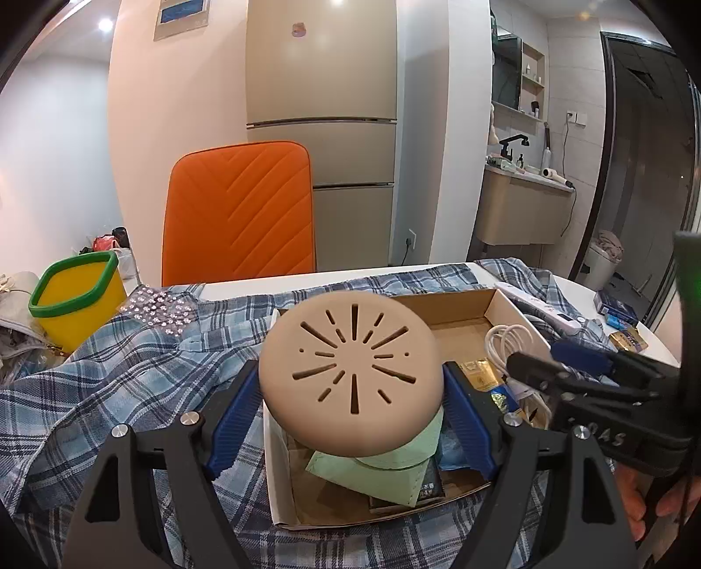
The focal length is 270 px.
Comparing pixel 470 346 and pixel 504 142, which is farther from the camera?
pixel 504 142

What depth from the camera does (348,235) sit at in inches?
40.33

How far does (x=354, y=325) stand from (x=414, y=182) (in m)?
1.34

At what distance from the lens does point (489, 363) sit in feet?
0.58

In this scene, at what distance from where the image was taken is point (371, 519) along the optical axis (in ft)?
0.35

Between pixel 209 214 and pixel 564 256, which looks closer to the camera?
pixel 209 214

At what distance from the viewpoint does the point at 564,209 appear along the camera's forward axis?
4.116 feet

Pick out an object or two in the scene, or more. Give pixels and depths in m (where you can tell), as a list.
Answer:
- blue plaid shirt (130,372): 0.165 m
- orange chair (239,214): 0.487 m
- open cardboard box (280,482): 0.123 m
- round beige vented disc (350,376): 0.105 m
- yellow bin (75,301)

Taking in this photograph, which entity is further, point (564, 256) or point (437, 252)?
point (564, 256)

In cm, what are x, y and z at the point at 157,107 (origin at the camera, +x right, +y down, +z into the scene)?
(-100.1, -96.4, 87.9)

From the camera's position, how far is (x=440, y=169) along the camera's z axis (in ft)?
3.39

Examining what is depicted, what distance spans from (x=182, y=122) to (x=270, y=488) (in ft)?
5.05

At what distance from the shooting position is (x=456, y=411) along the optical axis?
0.09 meters

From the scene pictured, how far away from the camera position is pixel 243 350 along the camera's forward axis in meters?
0.24

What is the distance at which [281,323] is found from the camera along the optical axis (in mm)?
119

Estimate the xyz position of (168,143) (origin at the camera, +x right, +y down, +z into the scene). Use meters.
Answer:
(-0.951, -0.783, 1.018)

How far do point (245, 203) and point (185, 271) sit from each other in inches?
8.50

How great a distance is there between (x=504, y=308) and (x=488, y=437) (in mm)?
232
